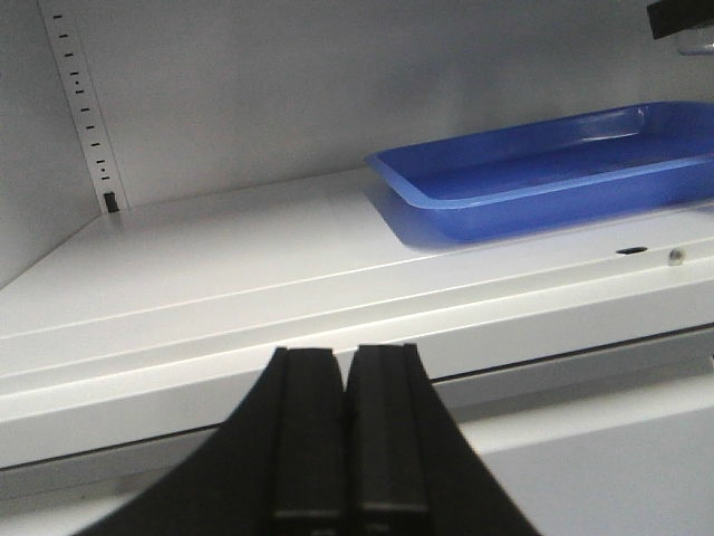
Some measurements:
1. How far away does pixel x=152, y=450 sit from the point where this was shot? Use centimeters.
Around 25 cm.
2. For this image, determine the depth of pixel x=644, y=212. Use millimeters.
Around 340 mm.
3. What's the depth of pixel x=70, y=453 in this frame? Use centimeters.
Around 25 cm.
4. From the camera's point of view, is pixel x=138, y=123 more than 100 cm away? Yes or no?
No.
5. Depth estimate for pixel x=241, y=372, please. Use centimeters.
Around 25 cm.
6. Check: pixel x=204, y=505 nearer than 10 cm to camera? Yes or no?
Yes.
